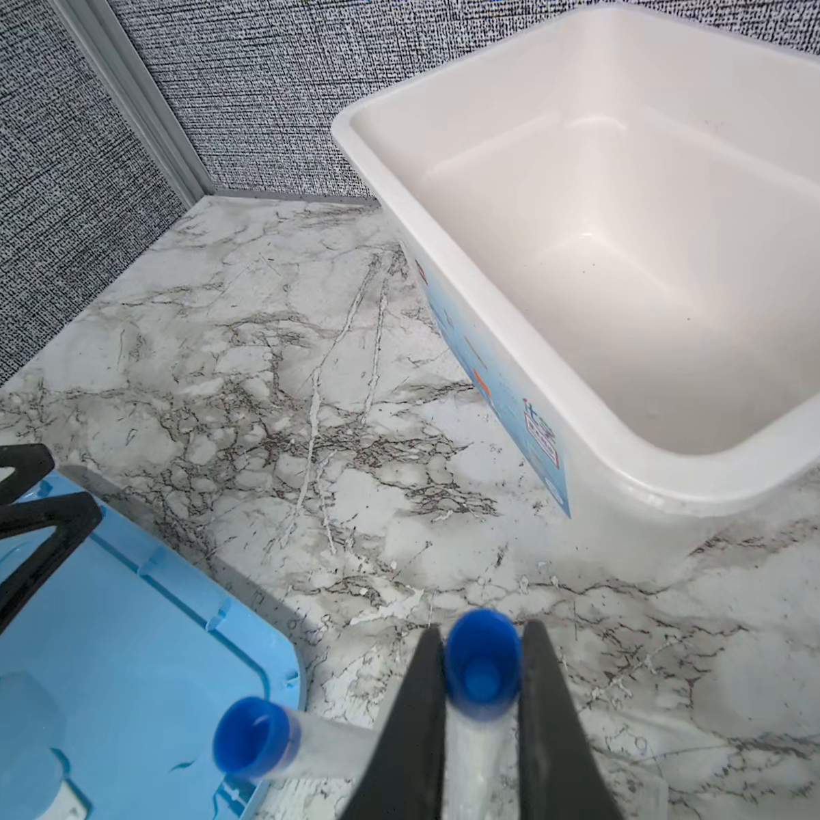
- farthest of the tube at 270,741 and the blue cap at 484,650: The tube
- the large white plastic tub at 734,243 depth estimate: 0.315 m
- width across the blue cap at 484,650: 0.014 m
- line length the tube at 270,741 to the large white plastic tub at 734,243: 0.354 m
